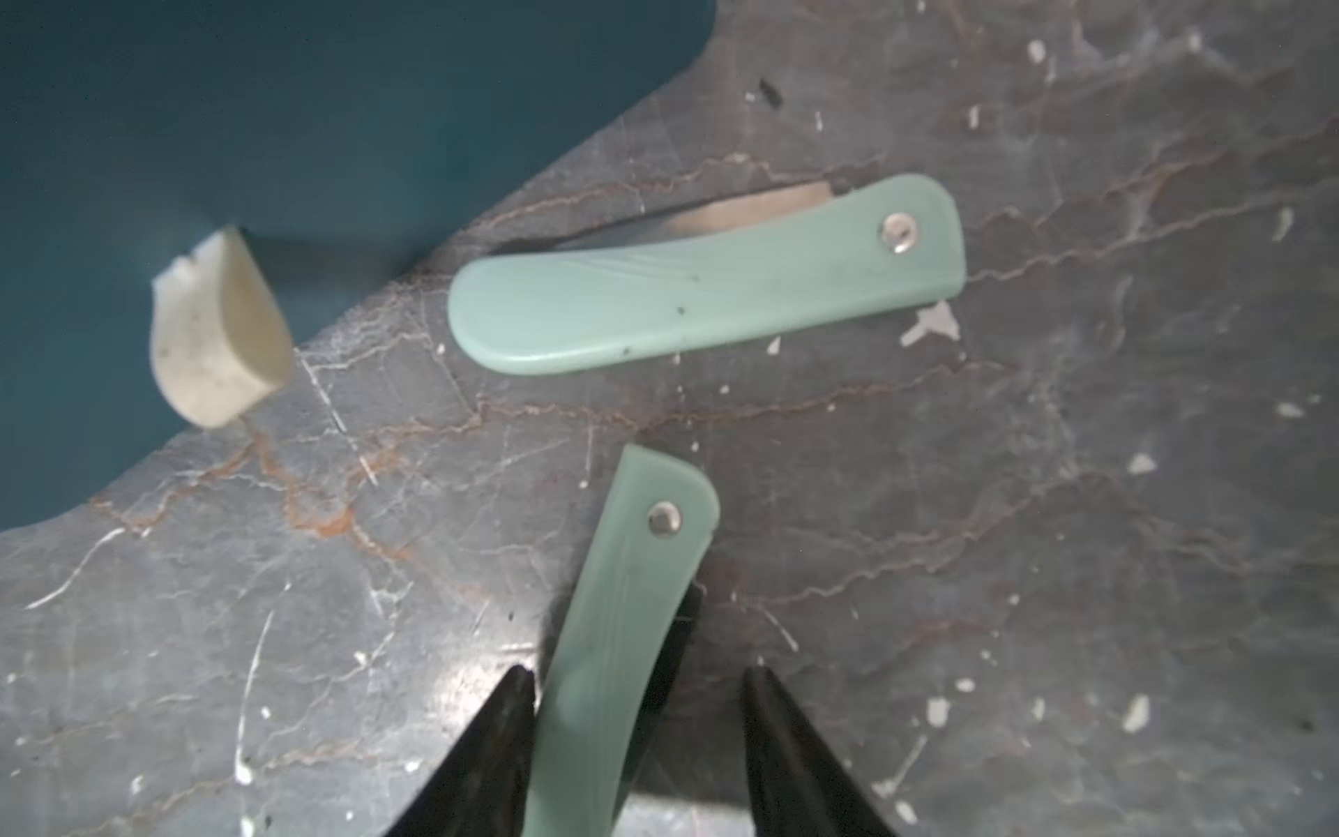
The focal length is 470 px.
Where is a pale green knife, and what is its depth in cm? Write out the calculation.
Pixel: (783, 259)
Opposite edges: (451, 327), (960, 225)
Size in pixels = √((960 − 451)² + (327 − 225)²) = 519 px
True size ≈ 9.6 cm
Depth = focal length × true size ÷ size in pixels = 470 × 9.6 ÷ 519 = 8.7 cm
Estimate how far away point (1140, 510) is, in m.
0.09
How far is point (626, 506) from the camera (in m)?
0.10
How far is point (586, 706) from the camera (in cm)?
9.4
